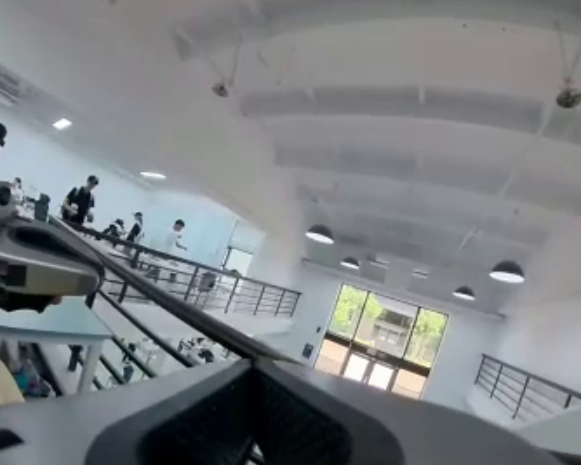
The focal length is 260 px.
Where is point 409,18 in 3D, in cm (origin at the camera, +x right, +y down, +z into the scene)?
(106.7, -181.7, 181.6)

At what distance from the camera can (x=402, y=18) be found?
72.57 inches

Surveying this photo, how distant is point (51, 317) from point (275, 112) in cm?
401.2

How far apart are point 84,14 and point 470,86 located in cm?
446.2

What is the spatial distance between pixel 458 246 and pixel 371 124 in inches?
148.81

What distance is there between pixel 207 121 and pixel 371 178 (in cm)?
325.2

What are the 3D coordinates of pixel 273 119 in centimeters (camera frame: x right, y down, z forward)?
(-26.9, -202.5, 447.1)

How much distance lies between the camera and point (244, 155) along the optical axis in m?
4.951

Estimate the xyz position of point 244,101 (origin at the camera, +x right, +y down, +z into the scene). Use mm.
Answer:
(-765, -2276, 4231)

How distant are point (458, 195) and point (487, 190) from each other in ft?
2.159

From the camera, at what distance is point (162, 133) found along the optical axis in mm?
3470

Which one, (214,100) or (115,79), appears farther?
(214,100)

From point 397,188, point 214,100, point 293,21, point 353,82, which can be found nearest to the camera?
point 293,21

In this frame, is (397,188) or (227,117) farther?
(397,188)

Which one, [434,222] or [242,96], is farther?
[434,222]

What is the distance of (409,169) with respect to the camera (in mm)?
4439

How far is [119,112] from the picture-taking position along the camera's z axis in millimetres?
2816

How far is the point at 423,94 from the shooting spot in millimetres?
2898

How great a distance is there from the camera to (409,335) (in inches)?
284.12

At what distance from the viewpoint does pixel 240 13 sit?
2.377 meters

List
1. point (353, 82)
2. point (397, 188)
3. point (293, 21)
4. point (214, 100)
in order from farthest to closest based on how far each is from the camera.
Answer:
point (397, 188) → point (214, 100) → point (353, 82) → point (293, 21)

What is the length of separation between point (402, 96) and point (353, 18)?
1.370 m

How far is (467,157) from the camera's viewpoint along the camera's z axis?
12.053ft
